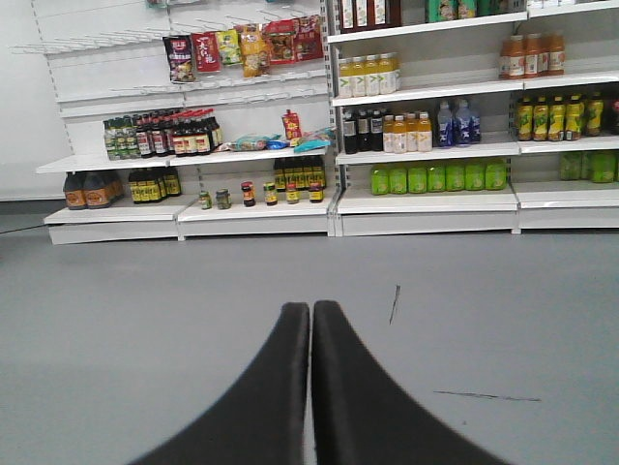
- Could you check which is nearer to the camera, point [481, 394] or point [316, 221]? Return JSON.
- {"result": "point [481, 394]"}
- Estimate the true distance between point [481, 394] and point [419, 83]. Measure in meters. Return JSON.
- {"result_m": 1.69}
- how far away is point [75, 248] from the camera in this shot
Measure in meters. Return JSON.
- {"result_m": 2.86}
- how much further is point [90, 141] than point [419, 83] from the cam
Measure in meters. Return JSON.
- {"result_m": 0.59}
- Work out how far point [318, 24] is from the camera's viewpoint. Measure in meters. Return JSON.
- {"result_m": 2.52}
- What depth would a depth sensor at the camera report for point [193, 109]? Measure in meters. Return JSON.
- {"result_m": 2.86}
